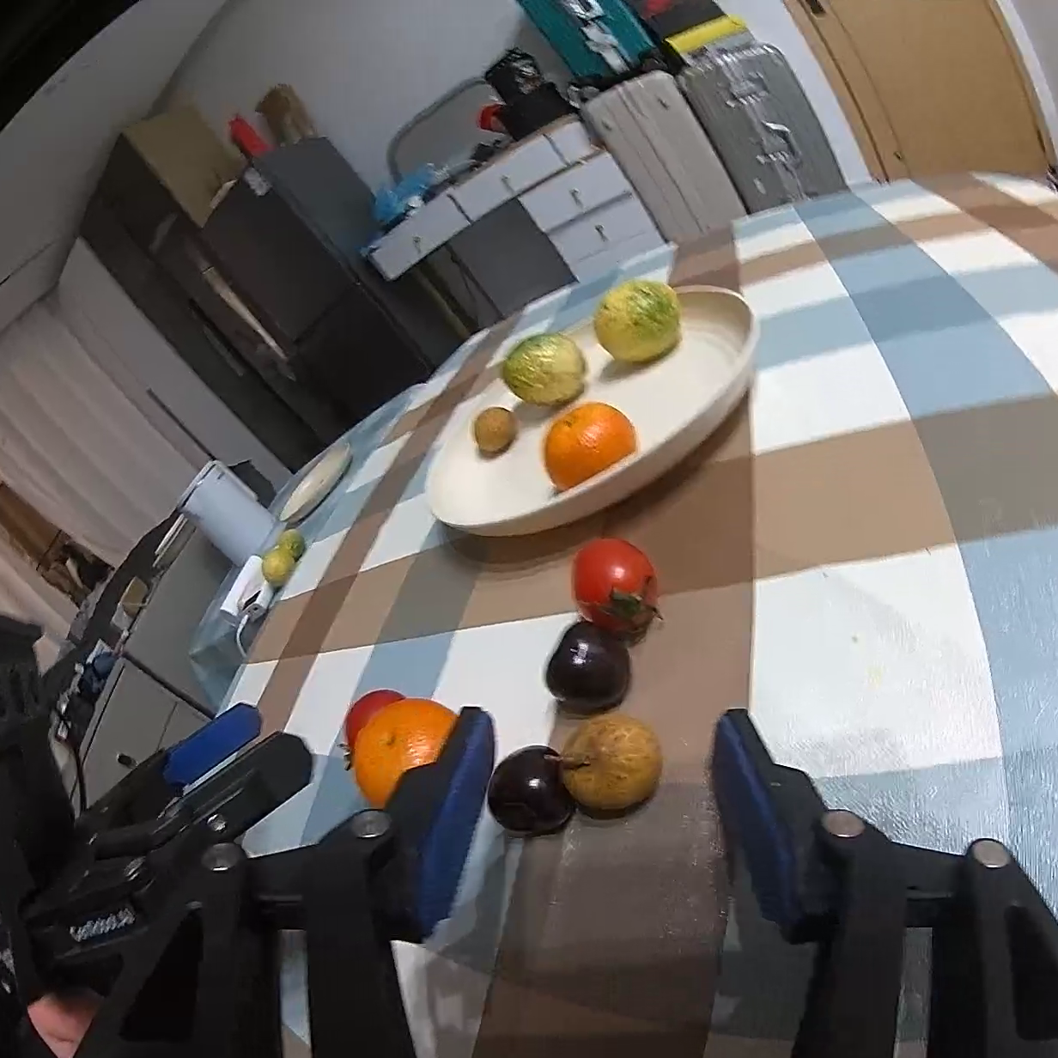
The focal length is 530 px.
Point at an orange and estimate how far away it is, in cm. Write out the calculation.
Pixel: (588, 435)
Endpoints: (544, 465), (625, 416)
Apparent size = sqrt((625 - 544)^2 + (465 - 416)^2) = 95 px
Actual size ≈ 3.9 cm
Depth = focal length * actual size / apparent size = 530 * 3.9 / 95 = 21.8 cm
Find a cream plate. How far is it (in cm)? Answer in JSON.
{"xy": [679, 397], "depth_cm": 24.8}
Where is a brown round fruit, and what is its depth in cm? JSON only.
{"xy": [493, 428], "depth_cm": 29.6}
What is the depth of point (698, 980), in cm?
9.7
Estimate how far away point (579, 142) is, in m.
1.231
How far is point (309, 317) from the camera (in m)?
1.782
